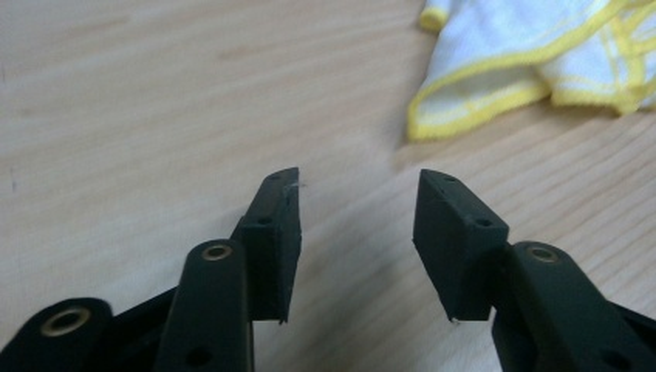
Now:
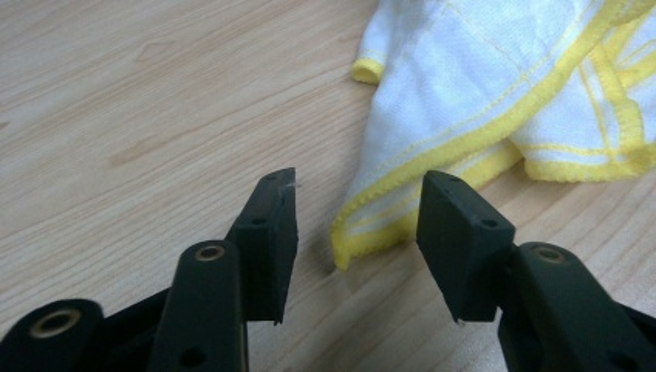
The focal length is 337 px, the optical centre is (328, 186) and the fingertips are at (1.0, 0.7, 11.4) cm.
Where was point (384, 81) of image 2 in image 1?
[451, 20]
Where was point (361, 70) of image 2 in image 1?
[427, 18]
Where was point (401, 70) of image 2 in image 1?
[467, 11]
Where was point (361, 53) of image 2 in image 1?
[428, 4]
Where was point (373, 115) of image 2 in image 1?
[441, 42]
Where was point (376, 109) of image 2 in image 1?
[444, 38]
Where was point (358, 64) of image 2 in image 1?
[425, 12]
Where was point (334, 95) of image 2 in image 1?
[403, 35]
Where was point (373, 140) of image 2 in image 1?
[440, 56]
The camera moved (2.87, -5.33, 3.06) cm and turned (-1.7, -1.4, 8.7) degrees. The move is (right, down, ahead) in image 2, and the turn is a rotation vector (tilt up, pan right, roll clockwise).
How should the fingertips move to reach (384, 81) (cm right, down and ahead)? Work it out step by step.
Same point in image 1: (451, 20)
Lens distortion: small
Without the rotation = (451, 20) rotated by (1.7, 1.4, -8.7) degrees = (434, -12)
Shift in y = -12 - 81 = -93 px
Pixels from centre = -12 - 186 = -198 px
Depth = (focal length · move down - pixels from centre · move ahead) / shift = (337 · (-5.33) - (-198) · 3.06) / (-93) = (-1796.21 - (-605.88)) / (-93) = -1190.33 / (-93) = 12.8 cm
Right of the camera = (x - centre x) · depth / focal length = (384 - 328) · 12.8 / 337 = 2.1 cm
Down from the camera = (y - centre y) · depth / focal length = (81 - 186) · 12.8 / 337 = -4.0 cm
From the fingertips = (right, down, depth) - fingertips = (2.1, -4.0, 12.8) - (1.0, 0.7, 11.4) = (1.1, -4.7, 1.4) cm
Between the fingers? no
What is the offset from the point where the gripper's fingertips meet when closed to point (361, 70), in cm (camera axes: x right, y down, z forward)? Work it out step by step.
Same point in image 1: (427, 18)
Lens distortion: small
Without the rotation = (427, 18) rotated by (1.7, 1.4, -8.7) degrees = (410, -10)
Shift in y = -10 - 70 = -80 px
Pixels from centre = -10 - 186 = -196 px
Depth = (focal length · move down - pixels from centre · move ahead) / shift = (337 · (-5.33) - (-196) · 3.06) / (-80) = (-1796.21 - (-599.76)) / (-80) = -1196.45 / (-80) = 15.0 cm
Right of the camera = (x - centre x) · depth / focal length = (361 - 328) · 15.0 / 337 = 1.5 cm
Down from the camera = (y - centre y) · depth / focal length = (70 - 186) · 15.0 / 337 = -5.2 cm
From the fingertips = (right, down, depth) - fingertips = (1.5, -5.2, 15.0) - (1.0, 0.7, 11.4) = (0.5, -5.9, 3.6) cm
Between the fingers? no
